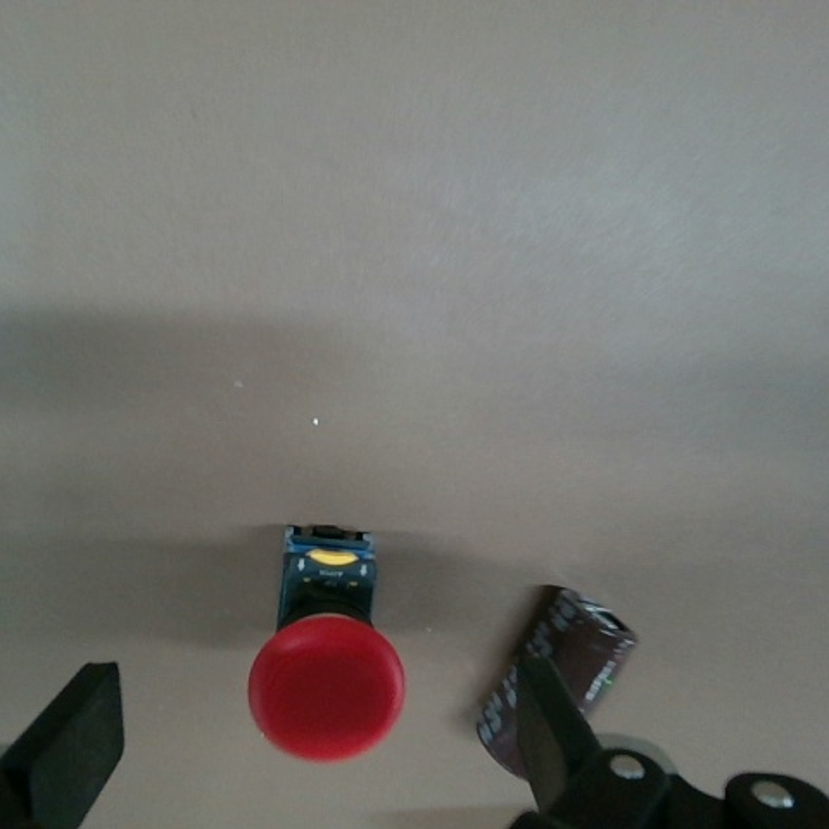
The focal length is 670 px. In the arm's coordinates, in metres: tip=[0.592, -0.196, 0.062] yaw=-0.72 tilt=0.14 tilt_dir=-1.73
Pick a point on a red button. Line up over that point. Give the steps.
Red button: pixel (327, 681)
Going straight down, the gripper lands at: (322, 675)
Error right in the image ≈ 0.001 m
Error up in the image ≈ 0.001 m
Image right, in the arm's axes = (cos(yaw), sin(yaw)) = (cos(-0.72), sin(-0.72)) = (0.752, -0.659)
Image up, in the arm's axes = (-sin(yaw), cos(yaw)) = (0.659, 0.752)
Move = error right × image right + error up × image up = 0.001 × (0.752, -0.659) + 0.001 × (0.659, 0.752) = (0.001, 0.000) m
Target = tip + move = (0.592, -0.196) + (0.001, 0.000) = (0.593, -0.196) m
Length of the move = √(0.001² + 0.000²) = 0.001 m
Already lined up (within 0.02 m)? 0.001 < 0.02, so yes
